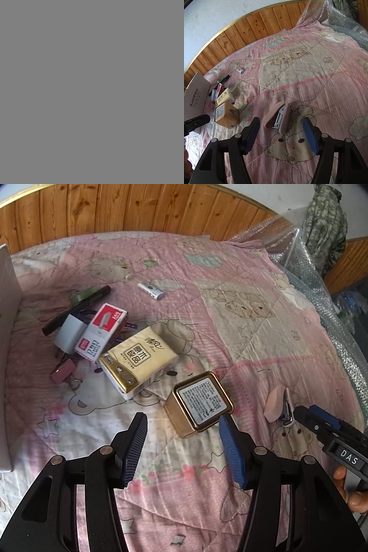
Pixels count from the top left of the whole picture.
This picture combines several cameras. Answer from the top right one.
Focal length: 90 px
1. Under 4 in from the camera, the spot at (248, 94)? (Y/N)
N
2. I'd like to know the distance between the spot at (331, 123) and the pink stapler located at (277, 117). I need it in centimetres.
My estimate is 8.9 cm.
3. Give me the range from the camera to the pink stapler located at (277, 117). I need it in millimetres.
138 mm.
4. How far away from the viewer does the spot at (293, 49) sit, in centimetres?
About 27.7 cm from the camera.
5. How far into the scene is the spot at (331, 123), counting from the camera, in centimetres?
Roughly 11.2 cm from the viewpoint.
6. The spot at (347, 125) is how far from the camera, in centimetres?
It's roughly 9.8 cm from the lens.
